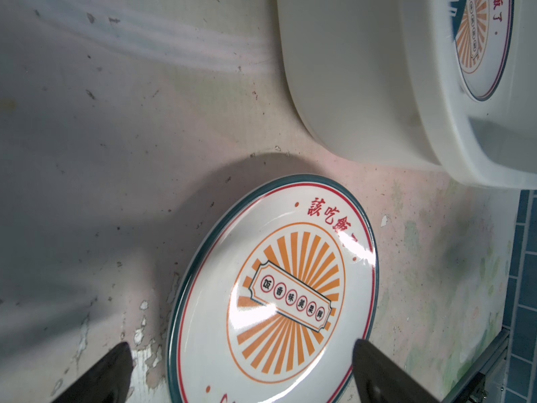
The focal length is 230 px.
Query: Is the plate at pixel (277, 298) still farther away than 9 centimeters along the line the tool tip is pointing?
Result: no
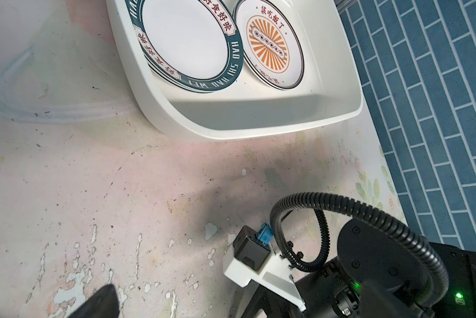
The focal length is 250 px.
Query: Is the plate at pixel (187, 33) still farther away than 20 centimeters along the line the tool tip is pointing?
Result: yes
